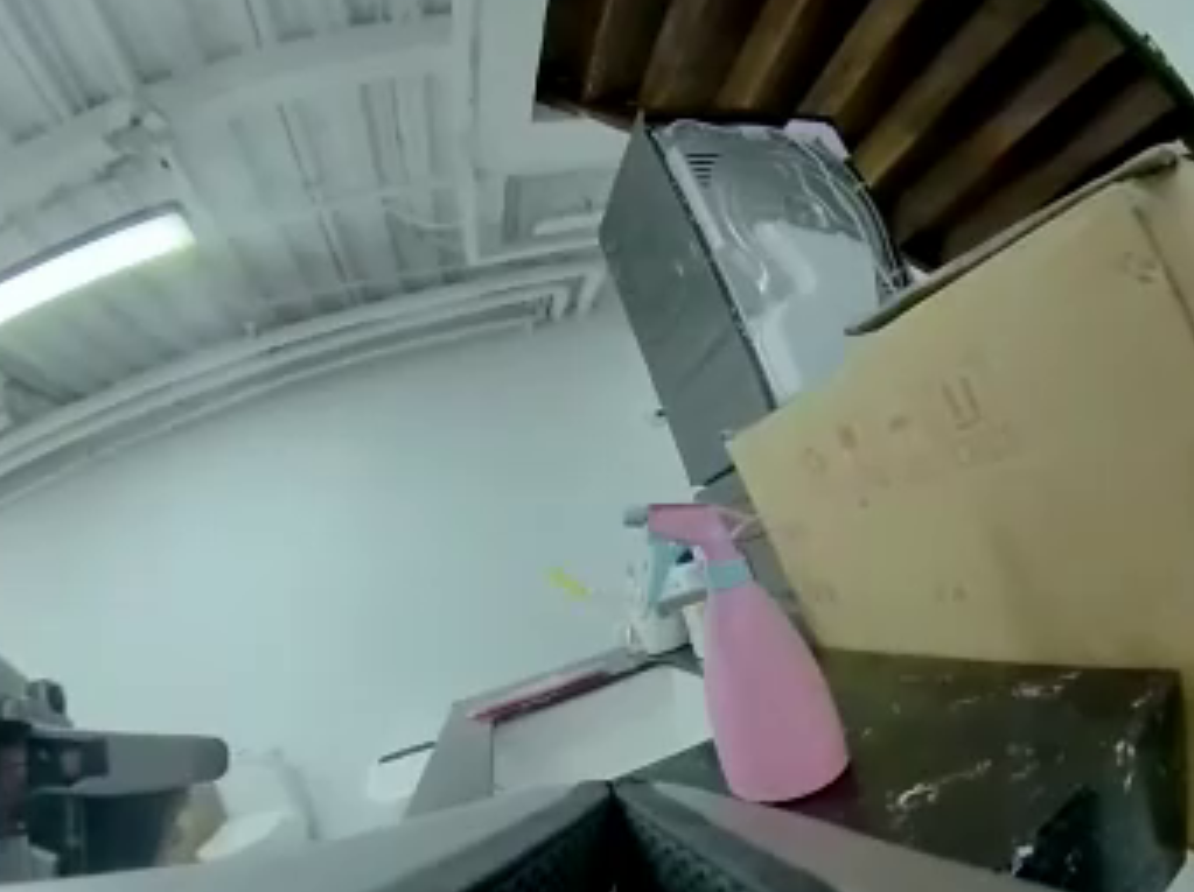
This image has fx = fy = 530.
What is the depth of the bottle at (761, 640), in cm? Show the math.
Actual size: about 6.3 cm
Edge pixels: (702, 660), (799, 629)
Apparent size = sqrt((799 - 702)^2 + (660 - 629)^2) = 102 px
Depth = focal length * actual size / apparent size = 530 * 6.3 / 102 = 32.7 cm
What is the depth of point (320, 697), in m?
2.386
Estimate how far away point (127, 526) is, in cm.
229.2
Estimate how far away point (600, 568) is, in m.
2.845
